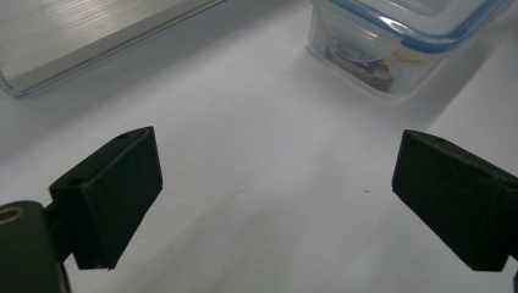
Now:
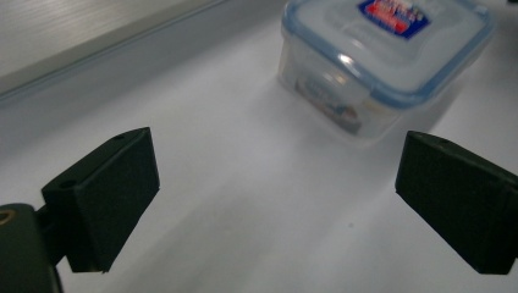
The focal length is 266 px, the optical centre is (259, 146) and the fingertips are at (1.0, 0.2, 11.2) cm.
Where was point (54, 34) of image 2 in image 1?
[90, 27]
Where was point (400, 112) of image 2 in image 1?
[431, 58]
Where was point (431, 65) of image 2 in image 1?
[465, 10]
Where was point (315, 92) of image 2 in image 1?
[346, 53]
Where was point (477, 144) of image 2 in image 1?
out of view
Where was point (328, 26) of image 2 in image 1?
out of view
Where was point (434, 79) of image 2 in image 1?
[467, 22]
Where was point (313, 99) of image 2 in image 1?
[343, 62]
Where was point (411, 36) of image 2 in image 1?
out of view
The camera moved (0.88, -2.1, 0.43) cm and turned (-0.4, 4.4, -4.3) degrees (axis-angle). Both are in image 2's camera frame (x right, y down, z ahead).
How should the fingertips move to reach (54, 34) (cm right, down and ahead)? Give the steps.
In image 1: (90, 27)
Lens distortion: small
Without the rotation = (90, 27) rotated by (0.4, -4.4, 4.3) degrees = (69, 5)
Disparity in y = 5 - 34 = -29 px
Pixels from centre = 5 - 146 = -141 px
Depth = (focal length * move down - pixels from centre * move ahead) / disparity = (266 * (-2.1) - (-141) * 0.43) / (-29) = (-558.6 - (-60.63)) / (-29) = -497.97 / (-29) = 17.2 cm
Right of the camera: about -13.4 cm
Down from the camera: about -7.3 cm
From the fingertips = (right, down, depth) - fingertips = (-13.4, -7.3, 17.2) - (1.0, 0.2, 11.2) = (-14.4, -7.5, 6.0) cm
If I closed now, would that point be between the fingertips? no
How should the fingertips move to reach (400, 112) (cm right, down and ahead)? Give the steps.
In image 1: (431, 58)
Lens distortion: small
Without the rotation = (431, 58) rotated by (0.4, -4.4, 4.3) degrees = (409, 72)
Disparity in y = 72 - 112 = -40 px
Pixels from centre = 72 - 146 = -74 px
Depth = (focal length * move down - pixels from centre * move ahead) / disparity = (266 * (-2.1) - (-74) * 0.43) / (-40) = (-558.6 - (-31.82)) / (-40) = -526.78 / (-40) = 13.2 cm
Right of the camera = (x - centre x) * depth / focal length = (400 - 259) * 13.2 / 266 = 7.0 cm
Down from the camera = (y - centre y) * depth / focal length = (112 - 146) * 13.2 / 266 = -1.7 cm
From the fingertips = (right, down, depth) - fingertips = (7.0, -1.7, 13.2) - (1.0, 0.2, 11.2) = (6.0, -1.9, 2.0) cm
If I closed now, would that point be between the fingertips? no
